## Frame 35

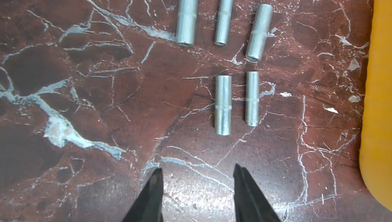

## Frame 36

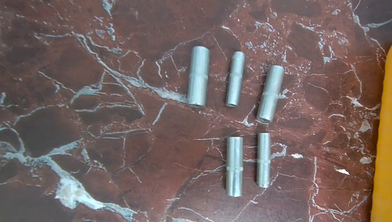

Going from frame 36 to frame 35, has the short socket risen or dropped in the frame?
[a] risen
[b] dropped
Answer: a
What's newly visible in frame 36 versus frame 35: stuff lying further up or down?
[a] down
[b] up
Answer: b
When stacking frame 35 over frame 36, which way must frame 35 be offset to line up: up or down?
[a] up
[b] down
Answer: b
